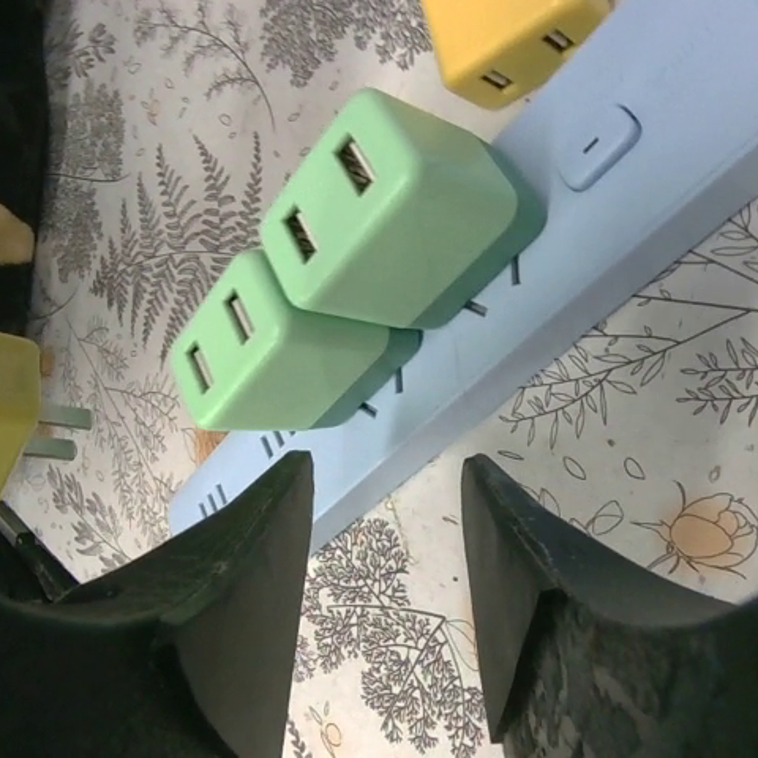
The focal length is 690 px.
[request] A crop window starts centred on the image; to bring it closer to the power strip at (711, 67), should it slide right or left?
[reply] right
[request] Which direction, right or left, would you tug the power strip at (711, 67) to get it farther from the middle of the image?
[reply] right
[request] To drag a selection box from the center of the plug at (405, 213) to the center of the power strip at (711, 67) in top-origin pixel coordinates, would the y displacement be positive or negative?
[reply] negative
